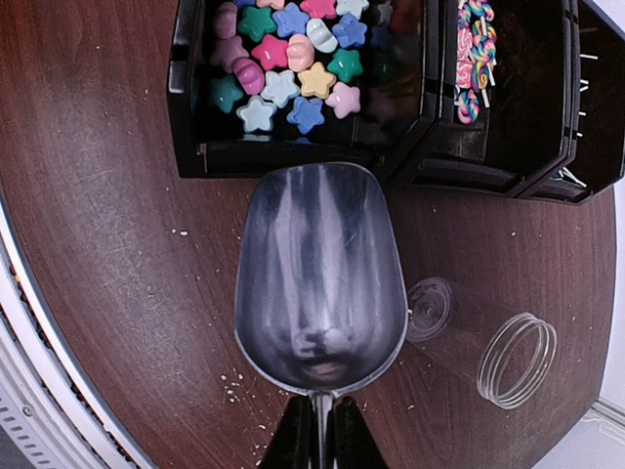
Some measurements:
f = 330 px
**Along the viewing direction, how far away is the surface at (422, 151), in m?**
0.169 m

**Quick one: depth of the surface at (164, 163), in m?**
0.203 m

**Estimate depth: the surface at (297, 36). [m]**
0.174 m

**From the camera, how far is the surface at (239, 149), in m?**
0.159 m

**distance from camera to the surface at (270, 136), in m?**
0.188 m

